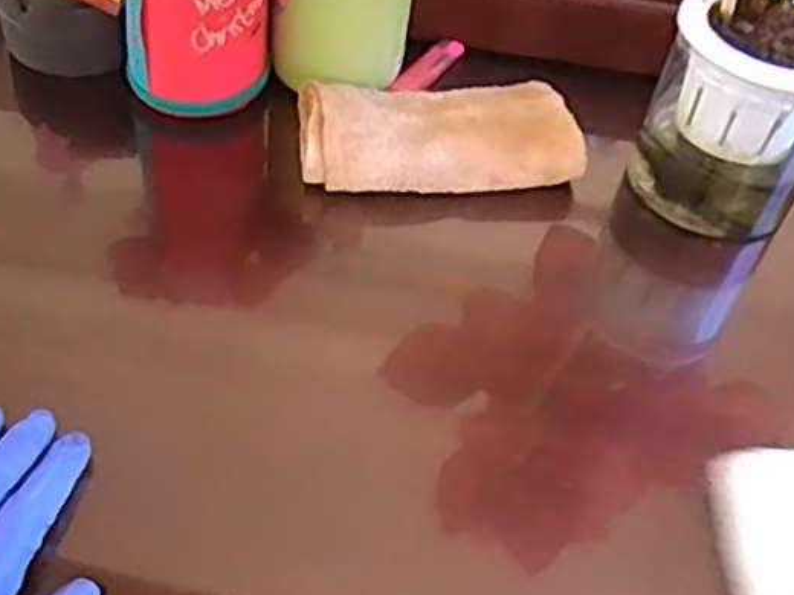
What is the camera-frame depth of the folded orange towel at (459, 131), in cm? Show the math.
Opposite edges: (297, 140), (584, 137)
Actual size parallel to the image plane ≈ 18.1 cm
Size in pixels = √((584 - 297)² + (140 - 137)²) = 287 px
Focal length ≈ 920 px
Depth = focal length · actual size / size in pixels = 920 · 18.1 / 287 = 58.0 cm
